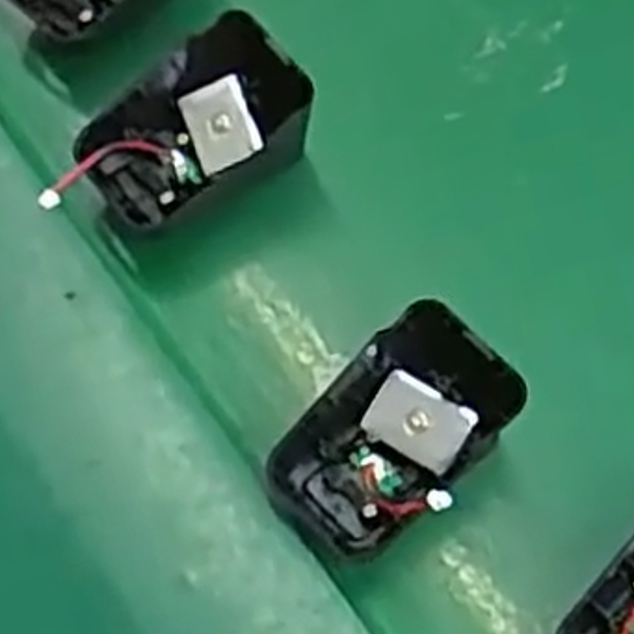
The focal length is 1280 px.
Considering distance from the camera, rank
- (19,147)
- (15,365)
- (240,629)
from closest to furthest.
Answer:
(240,629), (15,365), (19,147)

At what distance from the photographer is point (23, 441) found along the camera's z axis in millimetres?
376

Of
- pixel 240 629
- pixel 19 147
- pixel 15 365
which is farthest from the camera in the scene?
pixel 19 147

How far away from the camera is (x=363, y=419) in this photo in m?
0.37

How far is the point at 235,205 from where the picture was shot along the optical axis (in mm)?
423

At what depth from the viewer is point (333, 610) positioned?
0.35 metres

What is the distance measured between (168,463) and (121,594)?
0.127 feet

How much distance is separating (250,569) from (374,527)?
36 mm

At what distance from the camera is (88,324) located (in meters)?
0.39

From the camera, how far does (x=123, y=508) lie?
36.8cm

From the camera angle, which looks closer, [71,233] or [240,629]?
[240,629]

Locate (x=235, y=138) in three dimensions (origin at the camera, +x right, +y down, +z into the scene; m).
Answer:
(-0.025, -0.055, 0.408)

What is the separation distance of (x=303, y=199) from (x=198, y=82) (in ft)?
0.16

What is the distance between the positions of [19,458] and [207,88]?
0.418 feet

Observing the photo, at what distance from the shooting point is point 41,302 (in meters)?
0.39

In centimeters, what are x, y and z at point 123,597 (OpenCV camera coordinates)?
(-5.2, 7.7, 35.7)

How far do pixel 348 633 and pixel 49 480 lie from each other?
95 mm

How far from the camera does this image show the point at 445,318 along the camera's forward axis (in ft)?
1.17

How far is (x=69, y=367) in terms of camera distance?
386 millimetres

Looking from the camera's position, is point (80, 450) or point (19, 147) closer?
point (80, 450)

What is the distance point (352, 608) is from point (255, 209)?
138mm

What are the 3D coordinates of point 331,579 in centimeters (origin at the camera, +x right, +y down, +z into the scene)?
(0.4, 7.3, 35.7)

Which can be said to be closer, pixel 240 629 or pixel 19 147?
pixel 240 629
